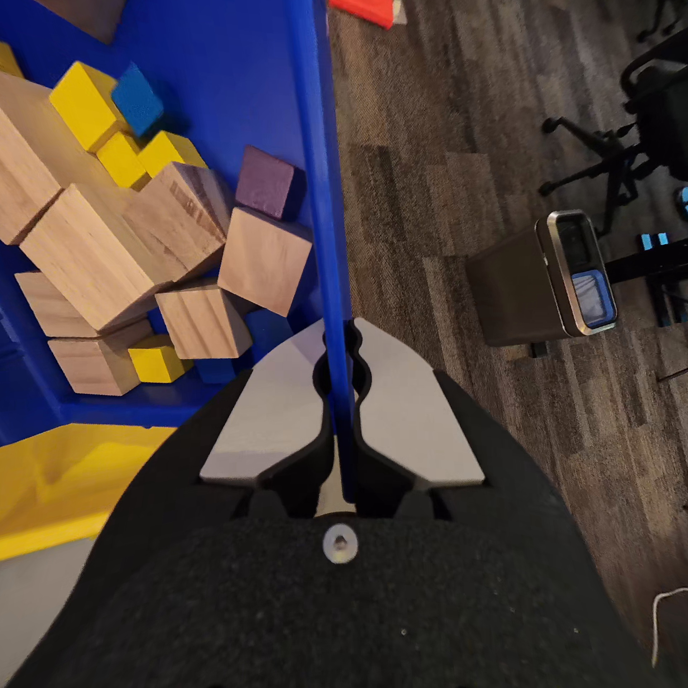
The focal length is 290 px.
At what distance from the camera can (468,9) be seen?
149.4 centimetres

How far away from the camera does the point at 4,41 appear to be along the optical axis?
0.149 m

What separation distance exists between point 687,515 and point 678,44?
2.194 m

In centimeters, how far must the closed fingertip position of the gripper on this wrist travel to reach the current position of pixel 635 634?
227.4

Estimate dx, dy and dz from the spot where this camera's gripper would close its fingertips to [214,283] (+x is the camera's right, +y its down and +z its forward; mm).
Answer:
(-67, -22, 9)

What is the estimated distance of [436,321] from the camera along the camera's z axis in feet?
3.977

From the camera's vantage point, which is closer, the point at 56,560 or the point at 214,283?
the point at 214,283

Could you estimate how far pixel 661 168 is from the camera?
1910 mm

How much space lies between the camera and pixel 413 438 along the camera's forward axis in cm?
7.2

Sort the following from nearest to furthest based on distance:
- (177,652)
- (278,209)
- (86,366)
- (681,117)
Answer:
(177,652)
(278,209)
(86,366)
(681,117)

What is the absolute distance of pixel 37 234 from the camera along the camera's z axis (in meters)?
0.133

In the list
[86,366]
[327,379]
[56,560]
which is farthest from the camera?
[56,560]

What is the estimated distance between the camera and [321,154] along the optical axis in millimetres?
78

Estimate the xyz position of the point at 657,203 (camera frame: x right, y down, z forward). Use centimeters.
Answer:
(201.0, -90.2, 185.1)

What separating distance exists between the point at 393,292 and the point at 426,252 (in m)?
0.252

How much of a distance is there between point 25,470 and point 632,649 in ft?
1.139

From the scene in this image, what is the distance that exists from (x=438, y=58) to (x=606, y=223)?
1.174 metres

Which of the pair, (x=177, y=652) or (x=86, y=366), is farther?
(x=86, y=366)

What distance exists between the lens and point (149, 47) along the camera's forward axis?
140 mm

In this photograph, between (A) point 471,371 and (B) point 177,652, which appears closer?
(B) point 177,652

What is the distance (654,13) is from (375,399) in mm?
3915

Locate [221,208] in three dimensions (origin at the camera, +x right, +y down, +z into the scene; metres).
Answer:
(-0.060, -0.066, 0.141)

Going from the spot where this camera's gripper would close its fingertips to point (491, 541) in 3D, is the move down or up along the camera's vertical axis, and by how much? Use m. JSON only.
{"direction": "down", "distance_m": 0.044}

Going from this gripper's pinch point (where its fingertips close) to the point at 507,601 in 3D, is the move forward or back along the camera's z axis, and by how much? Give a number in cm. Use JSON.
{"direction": "back", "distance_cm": 10.0}

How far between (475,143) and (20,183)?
174.3 centimetres

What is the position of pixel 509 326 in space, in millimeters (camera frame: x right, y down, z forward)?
(661, -70, 1157)

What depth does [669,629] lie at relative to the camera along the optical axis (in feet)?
4.671
